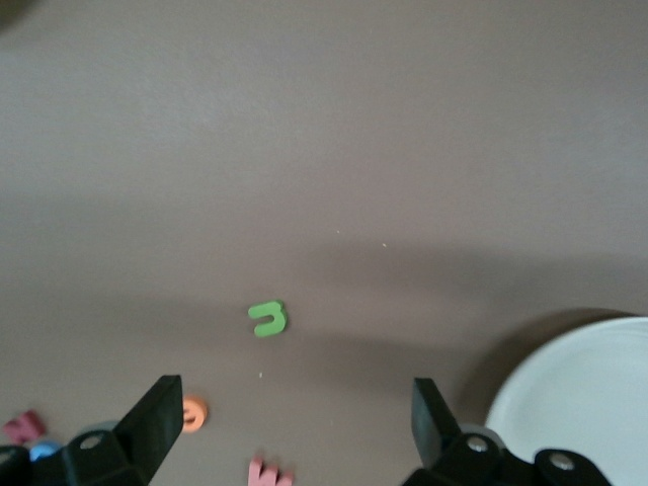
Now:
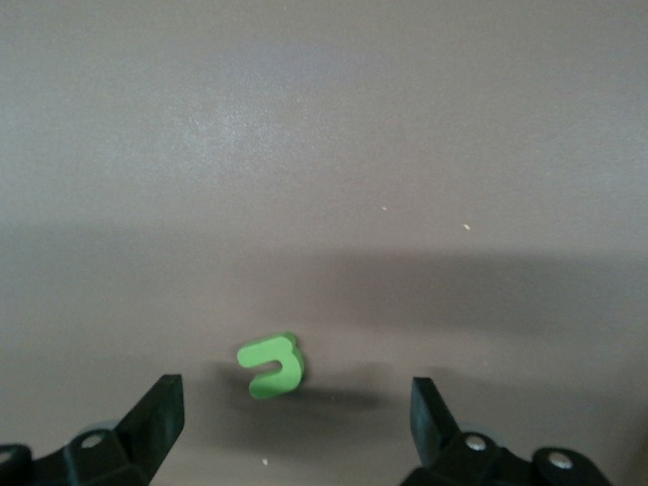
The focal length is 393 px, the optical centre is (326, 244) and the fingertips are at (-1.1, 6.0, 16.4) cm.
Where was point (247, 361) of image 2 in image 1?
[253, 315]
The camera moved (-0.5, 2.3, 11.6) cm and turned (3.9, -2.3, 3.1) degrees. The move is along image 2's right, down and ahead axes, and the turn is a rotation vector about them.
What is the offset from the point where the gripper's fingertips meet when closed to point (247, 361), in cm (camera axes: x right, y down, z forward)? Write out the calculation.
Same point in image 1: (253, 315)
Lens distortion: small
With the camera's turn undone = (253, 315) rotated by (-3.9, 2.3, -3.1) degrees = (273, 346)
Disparity in x = 273 - 247 = 26 px
Pixels from centre = 273 - 326 = -53 px
Depth = (focal length × move right - pixels from centre × move ahead) / disparity = (393 × (-0.5) - (-53) × 11.6) / 26 = (-196.5 - (-614.8)) / 26 = 418.3 / 26 = 16.1 cm
Right of the camera = (x - centre x) × depth / focal length = (247 - 326) × 16.1 / 393 = -3.2 cm
Down from the camera = (y - centre y) × depth / focal length = (361 - 244) × 16.1 / 393 = 4.8 cm
From the fingertips = (right, down, depth) - fingertips = (-3.2, 4.8, 16.1) - (-1.1, 6.0, 16.4) = (-2.1, -1.2, -0.3) cm
Would the fingertips close on that exact spot? maybe
